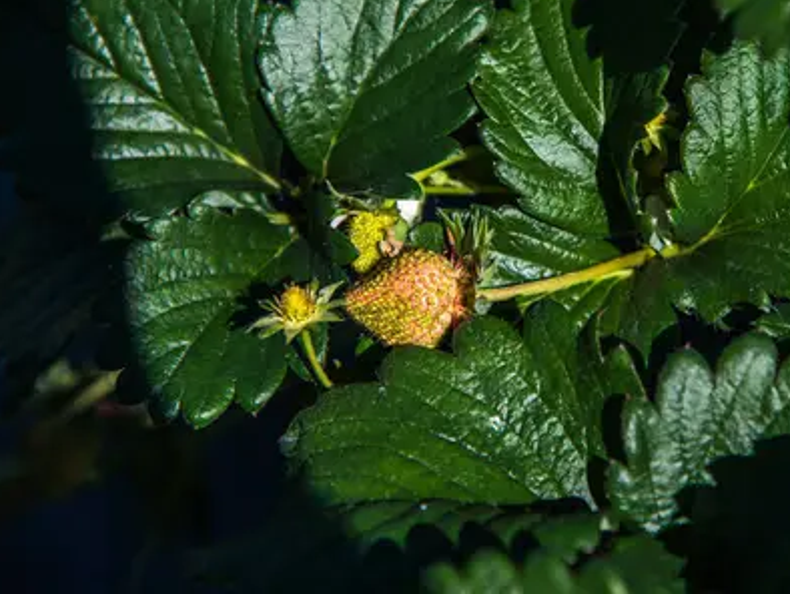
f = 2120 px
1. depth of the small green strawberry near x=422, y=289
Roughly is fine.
The depth is 42 centimeters.
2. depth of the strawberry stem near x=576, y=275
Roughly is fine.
The depth is 44 centimeters.
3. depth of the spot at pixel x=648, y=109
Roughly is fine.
The depth is 43 centimeters.
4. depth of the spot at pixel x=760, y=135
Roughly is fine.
The depth is 43 centimeters.
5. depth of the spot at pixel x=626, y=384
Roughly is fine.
The depth is 41 centimeters.
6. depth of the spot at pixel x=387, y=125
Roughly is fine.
The depth is 45 centimeters.
